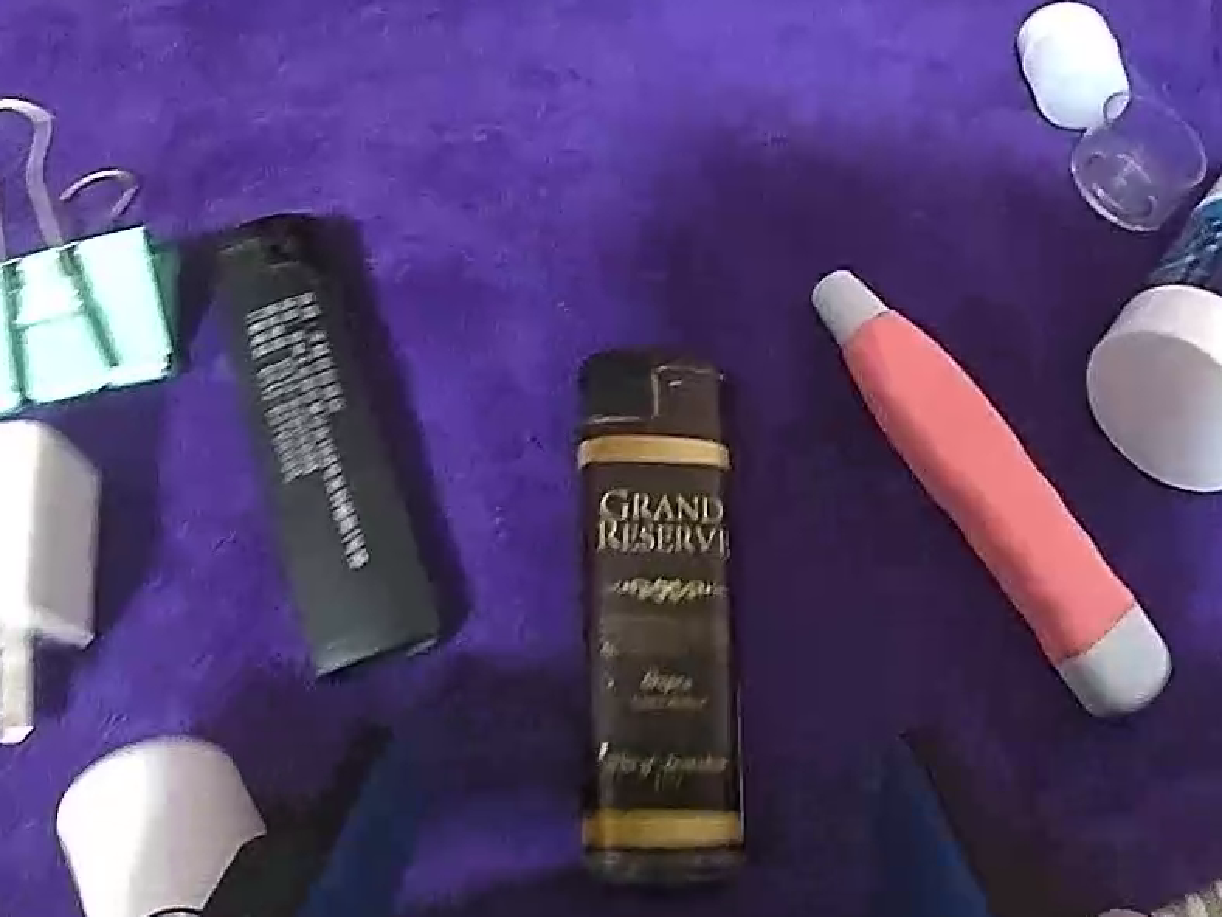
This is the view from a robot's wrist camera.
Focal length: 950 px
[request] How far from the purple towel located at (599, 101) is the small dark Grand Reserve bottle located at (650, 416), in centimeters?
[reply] 7.6 cm
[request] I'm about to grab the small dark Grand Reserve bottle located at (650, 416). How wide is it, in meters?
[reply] 0.020 m
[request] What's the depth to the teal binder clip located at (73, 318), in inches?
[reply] 5.5 in
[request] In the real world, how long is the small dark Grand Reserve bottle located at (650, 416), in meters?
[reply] 0.079 m
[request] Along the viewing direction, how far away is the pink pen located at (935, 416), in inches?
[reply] 5.9 in
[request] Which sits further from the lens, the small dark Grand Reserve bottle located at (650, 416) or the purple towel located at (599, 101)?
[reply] the purple towel
